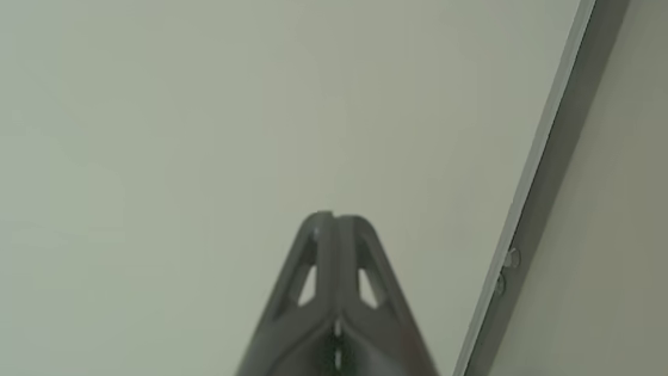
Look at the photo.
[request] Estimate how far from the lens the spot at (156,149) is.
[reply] Around 30.4 inches.
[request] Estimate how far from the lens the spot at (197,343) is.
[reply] Around 36.6 inches.
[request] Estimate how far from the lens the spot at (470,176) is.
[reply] Around 33.3 inches.
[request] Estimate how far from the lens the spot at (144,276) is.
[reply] Around 33.9 inches.
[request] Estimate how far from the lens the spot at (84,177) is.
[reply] Around 30.6 inches.
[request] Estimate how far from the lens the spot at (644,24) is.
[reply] Around 28.9 inches.
